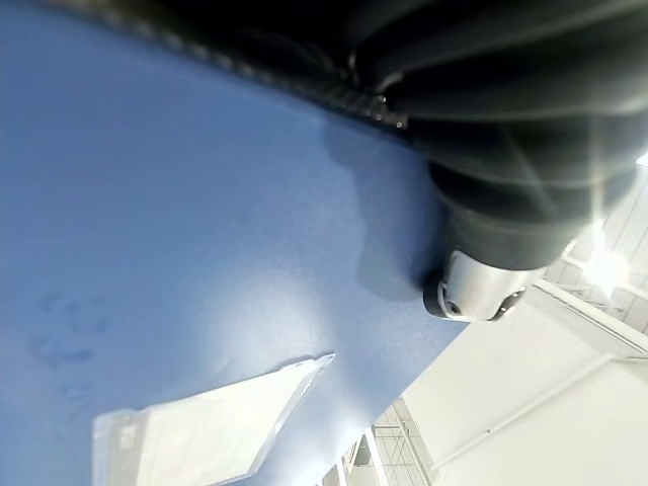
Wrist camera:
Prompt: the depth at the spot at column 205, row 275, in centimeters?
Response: 7.3cm.

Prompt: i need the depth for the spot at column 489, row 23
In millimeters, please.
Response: 43mm.

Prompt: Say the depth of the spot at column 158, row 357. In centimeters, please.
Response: 8.3cm.

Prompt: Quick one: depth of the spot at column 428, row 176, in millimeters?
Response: 78mm.

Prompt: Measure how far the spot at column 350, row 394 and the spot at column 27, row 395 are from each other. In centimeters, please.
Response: 11.2cm.

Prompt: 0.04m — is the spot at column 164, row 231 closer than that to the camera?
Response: No.

